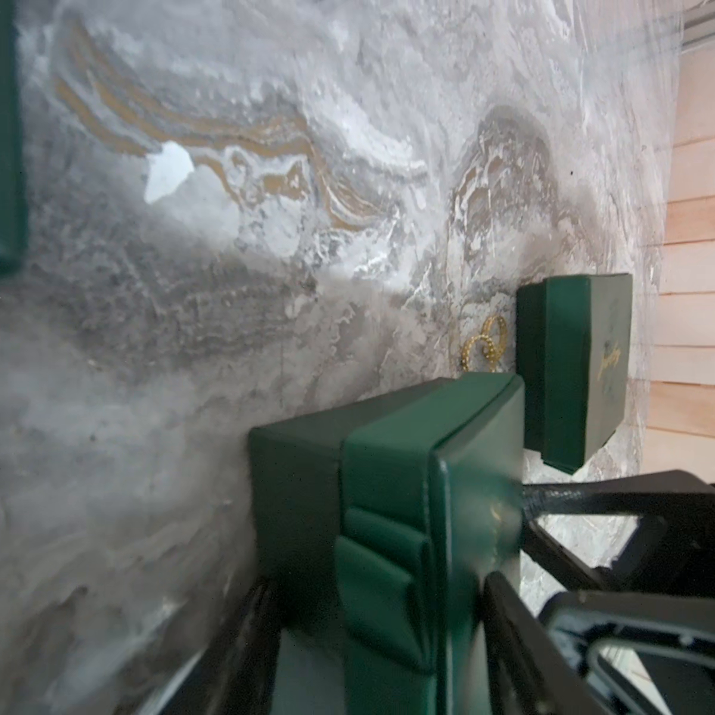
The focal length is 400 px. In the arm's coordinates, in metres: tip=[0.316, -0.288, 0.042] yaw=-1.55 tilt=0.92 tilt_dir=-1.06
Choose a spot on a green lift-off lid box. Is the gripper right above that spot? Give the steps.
Green lift-off lid box: pixel (572, 311)
Where the gripper would land: (381, 592)
Gap right in the picture ≈ 0.124 m
Gap up in the picture ≈ 0.065 m
Picture right, in the arm's axes = (cos(yaw), sin(yaw)) = (cos(-1.55), sin(-1.55)) = (0.021, -1.000)
Picture up, in the arm's axes = (-sin(yaw), cos(yaw)) = (1.000, 0.021)
Move = gap right * picture right + gap up * picture up = 0.124 * (0.021, -1.000) + 0.065 * (1.000, 0.021) = (0.068, -0.123) m
Target = tip + move = (0.316, -0.288) + (0.068, -0.123) = (0.384, -0.411) m
Distance to move = sqrt(0.068^2 + (-0.123)^2) = 0.141 m
Lined up (within 0.02 m)? 0.141 >= 0.02, so no
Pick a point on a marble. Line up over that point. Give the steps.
Marble: pixel (429, 152)
Where the gripper would land: (381, 592)
Gap right in the picture ≈ 0.050 m
Gap up in the picture ≈ 0.115 m
Picture right, in the arm's axes = (cos(yaw), sin(yaw)) = (cos(-1.55), sin(-1.55)) = (0.021, -1.000)
Picture up, in the arm's axes = (-sin(yaw), cos(yaw)) = (1.000, 0.021)
Move = gap right * picture right + gap up * picture up = 0.050 * (0.021, -1.000) + 0.115 * (1.000, 0.021) = (0.116, -0.048) m
Target = tip + move = (0.316, -0.288) + (0.116, -0.048) = (0.432, -0.336) m
Distance to move = sqrt(0.116^2 + (-0.048)^2) = 0.126 m
Lined up before the move (within 0.02 m)? 0.126 >= 0.02, so no
